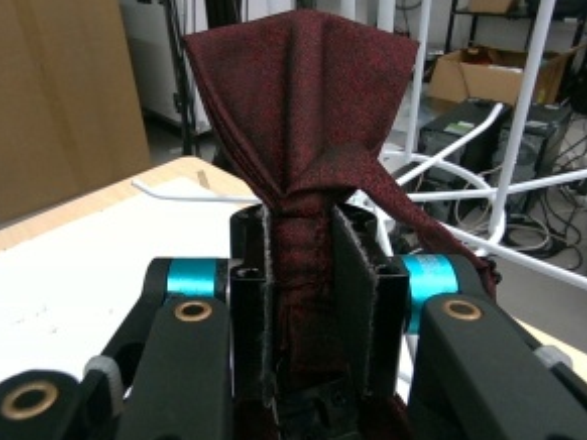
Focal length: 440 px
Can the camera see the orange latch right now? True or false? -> false
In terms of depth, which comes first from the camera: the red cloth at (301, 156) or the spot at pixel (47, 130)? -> red cloth at (301, 156)
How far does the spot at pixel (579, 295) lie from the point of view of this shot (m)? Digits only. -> 1.39
